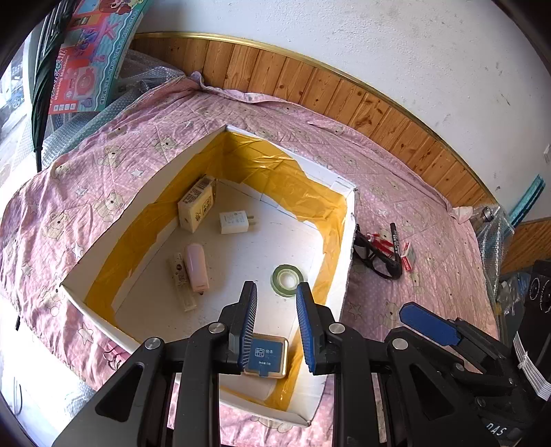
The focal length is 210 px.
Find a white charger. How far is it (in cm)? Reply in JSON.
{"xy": [233, 222], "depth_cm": 31.2}
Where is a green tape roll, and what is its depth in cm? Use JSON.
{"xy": [288, 269], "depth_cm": 31.0}
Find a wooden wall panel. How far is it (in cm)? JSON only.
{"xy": [310, 86], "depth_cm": 55.5}
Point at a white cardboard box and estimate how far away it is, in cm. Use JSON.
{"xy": [137, 197], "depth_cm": 17.5}
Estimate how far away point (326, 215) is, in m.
0.351
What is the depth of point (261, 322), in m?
0.261
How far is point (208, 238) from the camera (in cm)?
30.7
